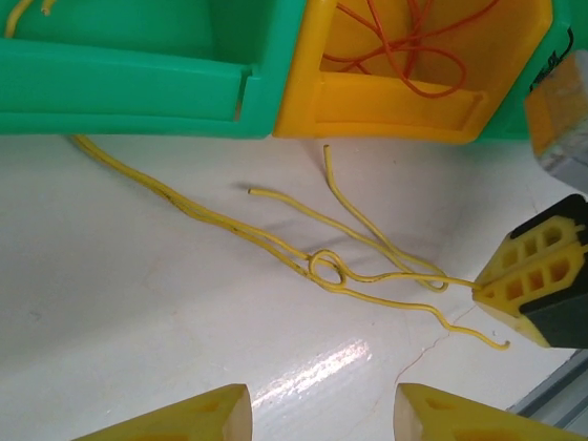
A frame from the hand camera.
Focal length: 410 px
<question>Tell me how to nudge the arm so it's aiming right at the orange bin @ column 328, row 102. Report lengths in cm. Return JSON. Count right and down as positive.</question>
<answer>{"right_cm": 0.3, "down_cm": -5.4}</answer>
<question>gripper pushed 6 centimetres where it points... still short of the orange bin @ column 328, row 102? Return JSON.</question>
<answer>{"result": true}</answer>
